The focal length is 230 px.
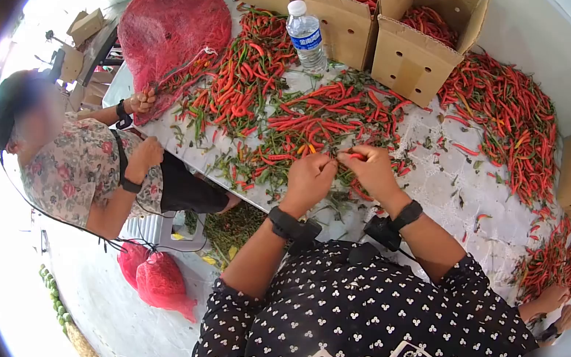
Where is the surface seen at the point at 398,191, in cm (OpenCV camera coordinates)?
(18.1, 1.9, 32.9)

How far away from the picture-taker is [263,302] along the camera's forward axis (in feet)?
1.052

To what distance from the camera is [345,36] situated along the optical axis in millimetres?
395

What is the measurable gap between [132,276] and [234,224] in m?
0.936

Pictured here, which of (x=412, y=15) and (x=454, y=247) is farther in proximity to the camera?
(x=412, y=15)

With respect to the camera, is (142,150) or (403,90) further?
(142,150)

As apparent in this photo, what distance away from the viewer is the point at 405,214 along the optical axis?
0.323 metres

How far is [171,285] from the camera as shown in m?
1.075

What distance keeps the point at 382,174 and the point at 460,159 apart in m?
0.277

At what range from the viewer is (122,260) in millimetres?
1171

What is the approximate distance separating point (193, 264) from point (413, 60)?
1.426m

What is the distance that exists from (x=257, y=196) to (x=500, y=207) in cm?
61.9

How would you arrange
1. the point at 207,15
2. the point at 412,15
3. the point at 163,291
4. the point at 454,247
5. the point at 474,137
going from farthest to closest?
the point at 163,291 > the point at 207,15 > the point at 474,137 > the point at 412,15 > the point at 454,247

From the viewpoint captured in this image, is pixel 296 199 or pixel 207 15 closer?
pixel 296 199

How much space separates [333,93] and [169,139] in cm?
46.0

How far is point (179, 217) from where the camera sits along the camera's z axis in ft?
4.515

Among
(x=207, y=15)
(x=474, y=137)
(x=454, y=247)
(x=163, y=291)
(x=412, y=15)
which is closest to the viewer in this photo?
(x=454, y=247)

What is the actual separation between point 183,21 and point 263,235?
27.19 inches

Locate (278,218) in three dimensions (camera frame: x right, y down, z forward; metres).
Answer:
(-0.012, 0.061, 0.341)

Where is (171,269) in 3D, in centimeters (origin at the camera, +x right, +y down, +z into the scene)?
(-72.3, 53.9, 117.7)

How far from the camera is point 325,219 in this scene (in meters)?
0.465

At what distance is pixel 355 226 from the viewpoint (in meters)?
0.451

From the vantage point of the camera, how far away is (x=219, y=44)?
1.880ft
